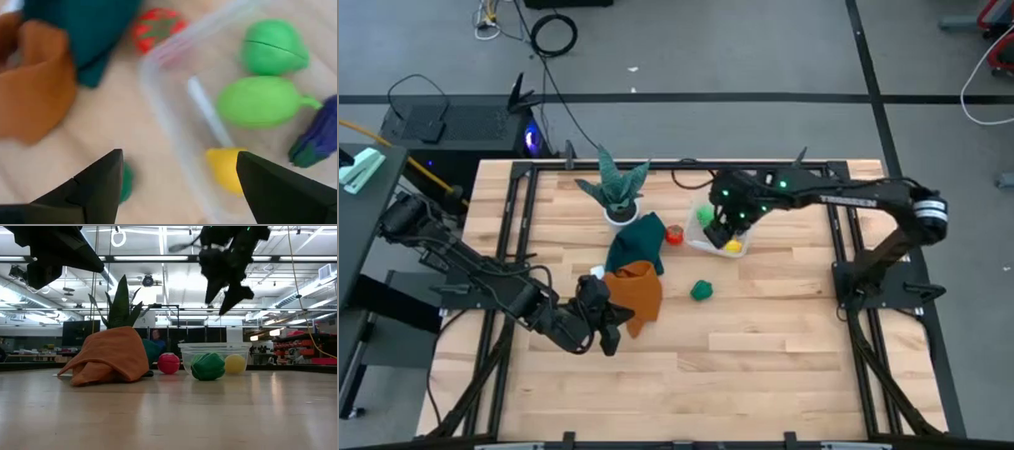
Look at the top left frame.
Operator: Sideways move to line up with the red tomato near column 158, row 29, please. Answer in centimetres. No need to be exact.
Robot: 1 centimetre left.
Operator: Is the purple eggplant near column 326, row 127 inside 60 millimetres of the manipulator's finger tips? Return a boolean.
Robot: False
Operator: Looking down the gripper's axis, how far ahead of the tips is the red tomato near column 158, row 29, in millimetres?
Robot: 143 millimetres.
